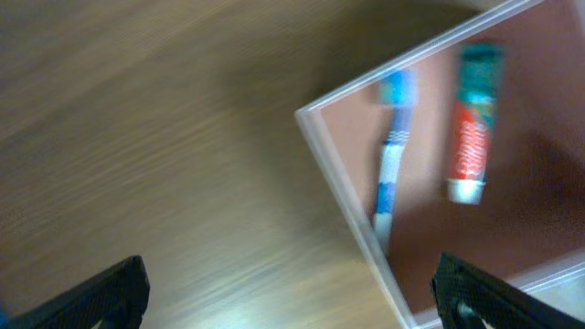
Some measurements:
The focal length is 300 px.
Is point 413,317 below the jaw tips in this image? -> Yes.
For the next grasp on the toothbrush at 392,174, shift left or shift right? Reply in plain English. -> To bring the tool in line with the toothbrush at 392,174, nudge it right.
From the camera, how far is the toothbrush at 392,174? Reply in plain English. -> Measured from the camera, the toothbrush at 392,174 is 0.297 meters away.
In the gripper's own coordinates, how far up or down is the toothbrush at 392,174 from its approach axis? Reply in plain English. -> The TCP, moving up or down in the gripper's frame to center on the toothbrush at 392,174, needs to go 0.066 meters down.
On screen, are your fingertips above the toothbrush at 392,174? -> No.
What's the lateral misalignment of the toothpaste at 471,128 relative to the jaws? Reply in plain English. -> Measured sideways from the fingers, the position of the toothpaste at 471,128 is 0.160 meters to the right.
